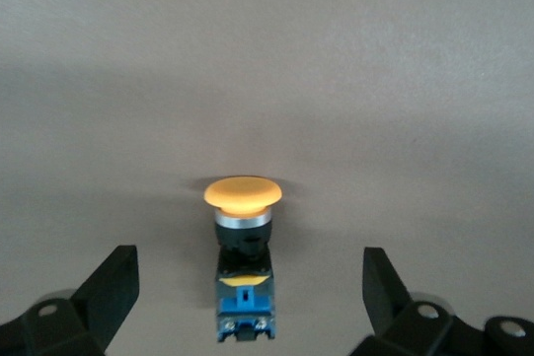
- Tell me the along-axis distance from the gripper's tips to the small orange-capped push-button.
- I'd say 2.0 centimeters.
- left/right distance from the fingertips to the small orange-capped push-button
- About 0.5 centimeters left.
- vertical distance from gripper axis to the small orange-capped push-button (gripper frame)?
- Looks like 2.6 centimeters up.
